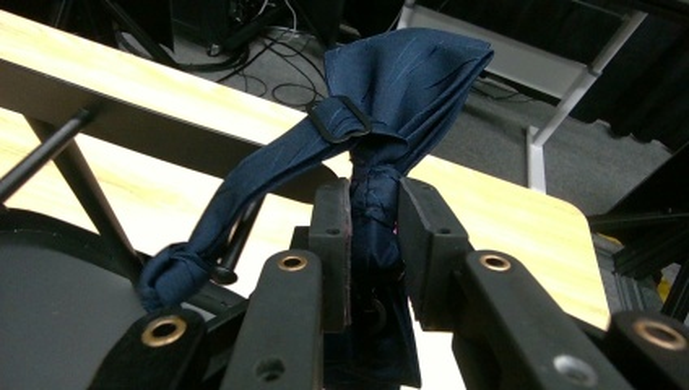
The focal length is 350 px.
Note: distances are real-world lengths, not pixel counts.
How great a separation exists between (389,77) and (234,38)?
5.572 feet

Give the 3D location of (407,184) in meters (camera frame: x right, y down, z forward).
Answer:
(0.017, -0.003, 0.096)

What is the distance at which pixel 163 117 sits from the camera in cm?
11.5

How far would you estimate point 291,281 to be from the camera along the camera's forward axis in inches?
2.52

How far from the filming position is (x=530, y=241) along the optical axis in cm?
37.1

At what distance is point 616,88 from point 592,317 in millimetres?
1931

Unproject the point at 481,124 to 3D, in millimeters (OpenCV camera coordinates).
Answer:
(656, -335, 1678)

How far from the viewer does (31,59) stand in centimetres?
40.9

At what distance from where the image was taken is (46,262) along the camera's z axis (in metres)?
0.262

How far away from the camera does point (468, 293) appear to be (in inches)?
2.66

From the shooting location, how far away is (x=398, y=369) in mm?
93

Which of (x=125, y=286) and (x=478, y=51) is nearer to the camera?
(x=478, y=51)

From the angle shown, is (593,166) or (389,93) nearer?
(389,93)

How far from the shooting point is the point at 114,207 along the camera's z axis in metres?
0.306

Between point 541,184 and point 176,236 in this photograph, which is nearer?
point 176,236

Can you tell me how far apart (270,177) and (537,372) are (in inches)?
2.80

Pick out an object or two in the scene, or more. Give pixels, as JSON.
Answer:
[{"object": "navy bow tie", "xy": [382, 90]}]

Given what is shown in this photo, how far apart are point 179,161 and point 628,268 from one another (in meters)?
1.497
